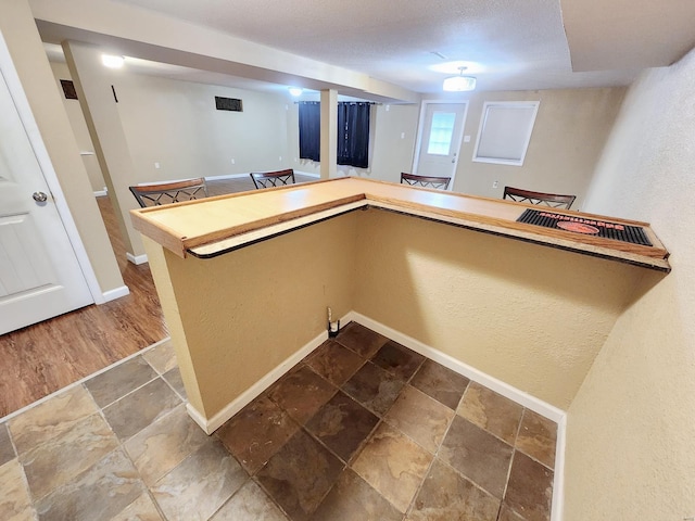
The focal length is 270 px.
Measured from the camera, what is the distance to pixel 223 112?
6809 millimetres

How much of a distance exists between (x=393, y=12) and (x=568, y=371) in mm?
2418

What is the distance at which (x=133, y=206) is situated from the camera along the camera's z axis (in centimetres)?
273

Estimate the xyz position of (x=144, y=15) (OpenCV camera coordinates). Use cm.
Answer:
(-151, -182, 203)

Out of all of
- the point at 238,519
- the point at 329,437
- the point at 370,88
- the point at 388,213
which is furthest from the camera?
the point at 370,88

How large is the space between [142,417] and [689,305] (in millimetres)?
2142

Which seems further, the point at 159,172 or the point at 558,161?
the point at 159,172

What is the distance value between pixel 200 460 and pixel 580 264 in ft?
6.19

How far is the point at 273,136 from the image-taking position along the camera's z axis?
26.5ft

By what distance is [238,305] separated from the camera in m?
1.27

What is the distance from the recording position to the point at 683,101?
1.08 m

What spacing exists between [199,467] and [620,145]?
388 centimetres

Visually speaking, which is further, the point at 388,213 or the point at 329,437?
the point at 388,213

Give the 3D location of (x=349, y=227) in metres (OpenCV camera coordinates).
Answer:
(0.01, -0.22, 1.78)

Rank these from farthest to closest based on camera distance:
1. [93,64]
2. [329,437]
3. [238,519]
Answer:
[93,64] → [329,437] → [238,519]

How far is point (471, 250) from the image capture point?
143cm

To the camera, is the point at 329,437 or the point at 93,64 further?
the point at 93,64

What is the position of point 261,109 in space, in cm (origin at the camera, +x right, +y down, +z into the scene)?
(-240, -421, 755)

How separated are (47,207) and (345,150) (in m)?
6.39

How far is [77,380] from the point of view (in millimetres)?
1572

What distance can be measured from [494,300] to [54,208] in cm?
288

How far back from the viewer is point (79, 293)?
7.02 ft

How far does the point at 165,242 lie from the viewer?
829 mm
